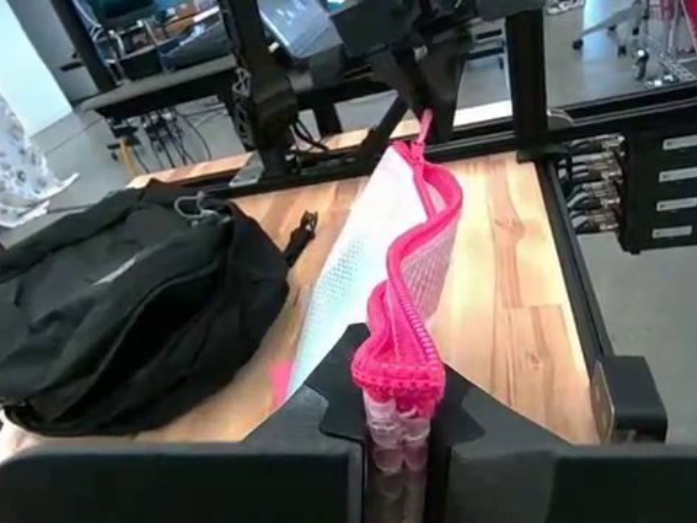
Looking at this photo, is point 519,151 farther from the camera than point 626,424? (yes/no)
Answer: yes
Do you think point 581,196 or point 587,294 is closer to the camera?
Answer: point 587,294
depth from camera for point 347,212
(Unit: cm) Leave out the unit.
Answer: 62.5
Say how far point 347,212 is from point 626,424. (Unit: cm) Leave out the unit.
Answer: 42.7
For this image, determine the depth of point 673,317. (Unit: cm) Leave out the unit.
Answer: 140.0
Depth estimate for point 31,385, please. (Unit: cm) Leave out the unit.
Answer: 35.8
